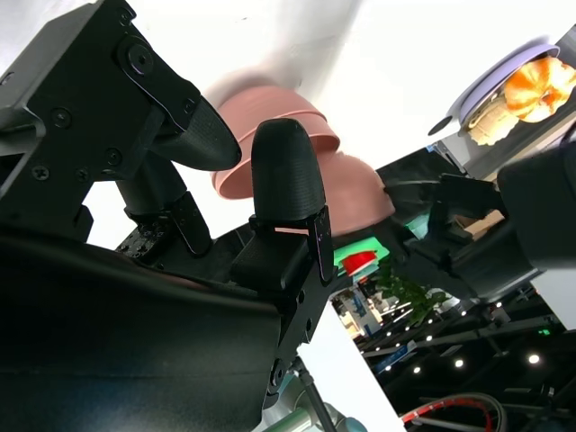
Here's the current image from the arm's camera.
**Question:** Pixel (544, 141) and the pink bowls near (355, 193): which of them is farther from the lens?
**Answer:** pixel (544, 141)

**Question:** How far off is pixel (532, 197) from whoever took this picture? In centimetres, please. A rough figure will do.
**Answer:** 17

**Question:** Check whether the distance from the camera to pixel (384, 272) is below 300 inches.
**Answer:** Yes.

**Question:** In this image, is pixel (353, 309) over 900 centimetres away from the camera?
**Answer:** No.

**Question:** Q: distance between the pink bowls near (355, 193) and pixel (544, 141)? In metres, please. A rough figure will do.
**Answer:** 1.86

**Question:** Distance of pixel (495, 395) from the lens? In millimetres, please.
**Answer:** 4484

